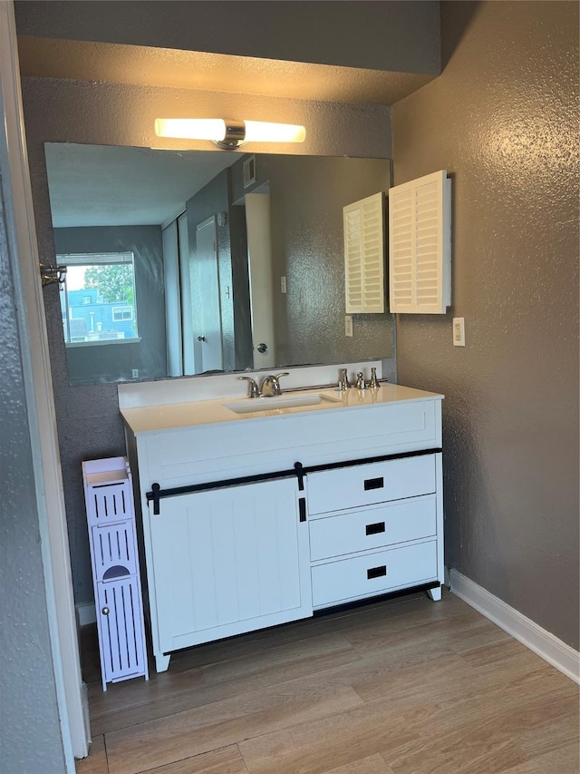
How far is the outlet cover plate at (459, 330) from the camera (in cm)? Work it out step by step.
Opposite edges: (458, 317), (459, 347)
Actual size ≈ 11.5 cm
Apparent size = √((459 − 458)² + (347 − 317)²) = 30 px
Focal length ≈ 610 px
Depth = focal length × actual size ÷ apparent size = 610 × 11.5 ÷ 30 = 233.8 cm
